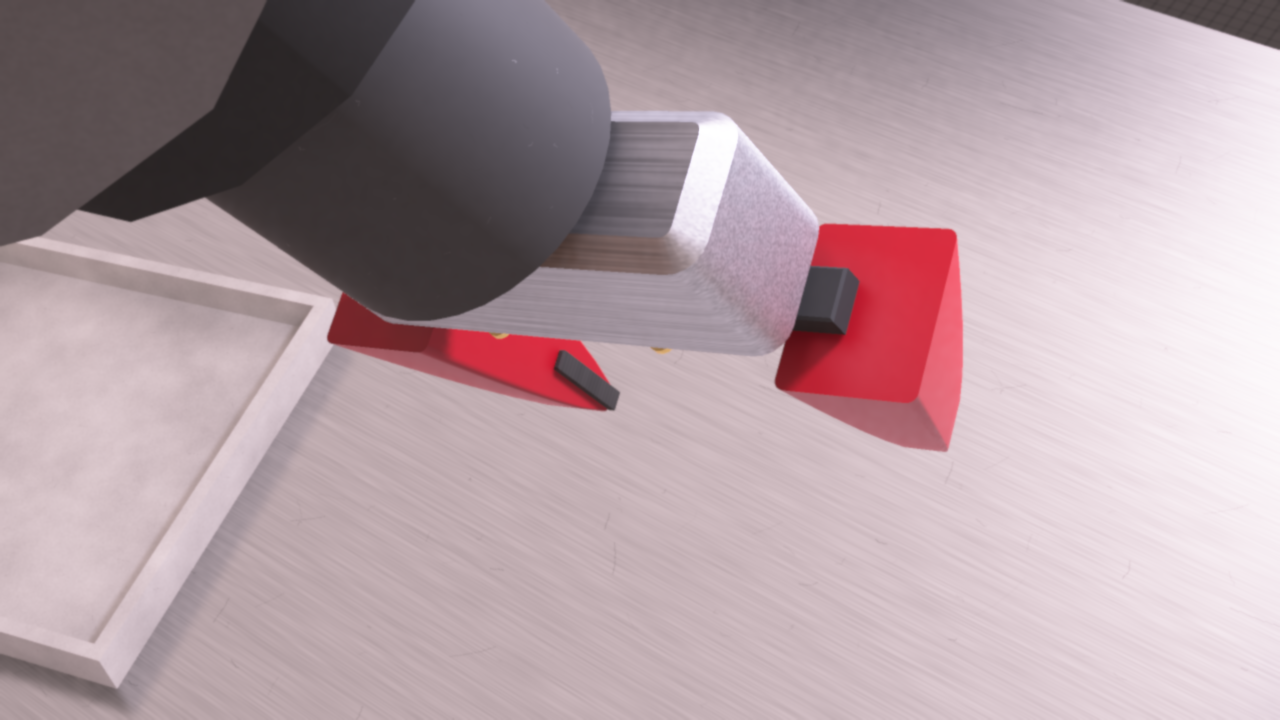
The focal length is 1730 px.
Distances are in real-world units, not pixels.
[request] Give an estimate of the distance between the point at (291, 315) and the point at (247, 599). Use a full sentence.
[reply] A straight line from the point at (291, 315) to the point at (247, 599) would be 149 mm long.
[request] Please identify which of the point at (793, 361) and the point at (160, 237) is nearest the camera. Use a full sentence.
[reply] Between the point at (793, 361) and the point at (160, 237), the one more in the foreground is the point at (793, 361).
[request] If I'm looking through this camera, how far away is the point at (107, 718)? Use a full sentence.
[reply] Looking through the camera, the point at (107, 718) is about 674 mm away.
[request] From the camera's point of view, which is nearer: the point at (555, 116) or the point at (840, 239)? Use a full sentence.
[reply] Of the point at (555, 116) and the point at (840, 239), the shallower in depth is the point at (555, 116).
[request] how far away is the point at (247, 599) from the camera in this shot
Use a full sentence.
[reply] Measured from the camera, the point at (247, 599) is 704 mm away.
